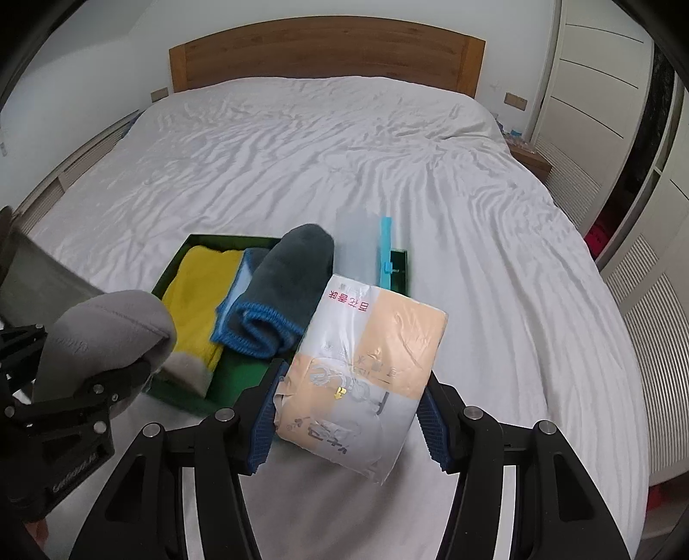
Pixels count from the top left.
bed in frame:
yes
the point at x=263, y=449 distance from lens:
7.3 cm
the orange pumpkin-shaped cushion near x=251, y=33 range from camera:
not in the image
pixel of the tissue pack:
x=366, y=366
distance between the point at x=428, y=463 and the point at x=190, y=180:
54.4 cm
